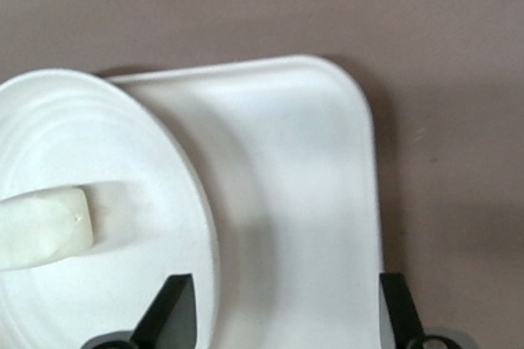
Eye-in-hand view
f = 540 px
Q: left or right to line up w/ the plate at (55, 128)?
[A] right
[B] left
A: [B]
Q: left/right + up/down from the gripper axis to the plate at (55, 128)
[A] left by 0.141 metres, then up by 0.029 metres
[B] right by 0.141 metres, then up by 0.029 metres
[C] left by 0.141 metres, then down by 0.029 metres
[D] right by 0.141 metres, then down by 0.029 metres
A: [A]
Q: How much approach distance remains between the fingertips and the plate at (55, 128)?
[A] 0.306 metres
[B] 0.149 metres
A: [B]
